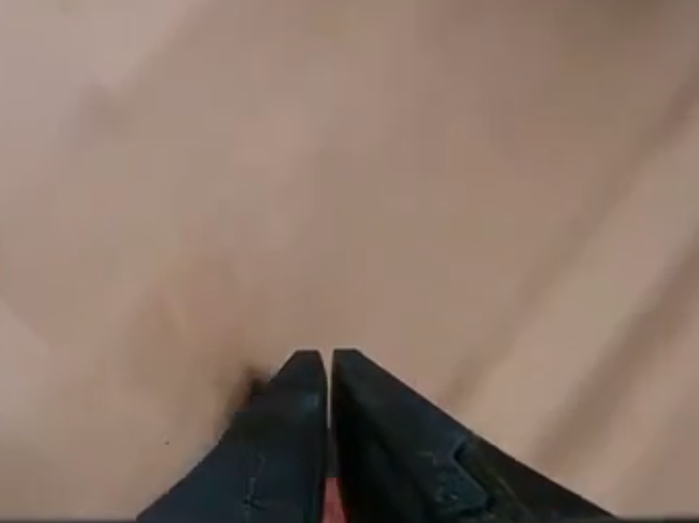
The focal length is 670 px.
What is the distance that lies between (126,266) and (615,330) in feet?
0.71

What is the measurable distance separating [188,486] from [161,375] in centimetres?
21.7

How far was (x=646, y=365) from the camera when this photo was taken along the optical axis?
1.051 ft

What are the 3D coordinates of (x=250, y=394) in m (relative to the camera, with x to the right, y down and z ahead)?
(-0.041, 0.055, 0.275)

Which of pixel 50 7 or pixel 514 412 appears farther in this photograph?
pixel 514 412

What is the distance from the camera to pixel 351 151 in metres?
0.28

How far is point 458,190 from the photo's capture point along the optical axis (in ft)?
0.97

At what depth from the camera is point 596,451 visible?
0.32 metres

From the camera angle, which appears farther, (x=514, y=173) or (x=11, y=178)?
(x=514, y=173)

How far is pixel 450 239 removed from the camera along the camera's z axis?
296mm

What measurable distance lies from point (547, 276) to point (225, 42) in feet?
0.57

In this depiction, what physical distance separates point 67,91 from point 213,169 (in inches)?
2.59

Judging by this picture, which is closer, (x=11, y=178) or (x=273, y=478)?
(x=273, y=478)

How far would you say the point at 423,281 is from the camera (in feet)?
0.96

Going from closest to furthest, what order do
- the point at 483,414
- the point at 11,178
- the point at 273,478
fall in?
the point at 273,478, the point at 11,178, the point at 483,414

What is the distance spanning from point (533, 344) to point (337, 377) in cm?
22.9

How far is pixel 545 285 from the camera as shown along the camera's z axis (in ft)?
1.01

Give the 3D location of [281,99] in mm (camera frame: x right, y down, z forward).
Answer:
(-29, -67, 277)

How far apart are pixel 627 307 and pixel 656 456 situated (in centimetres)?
7.0

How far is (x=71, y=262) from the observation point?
0.842 feet

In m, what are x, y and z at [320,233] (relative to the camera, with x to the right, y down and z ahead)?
(-0.013, -0.012, 0.282)

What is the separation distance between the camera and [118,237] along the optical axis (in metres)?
0.26

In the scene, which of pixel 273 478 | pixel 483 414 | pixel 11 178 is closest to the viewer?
pixel 273 478
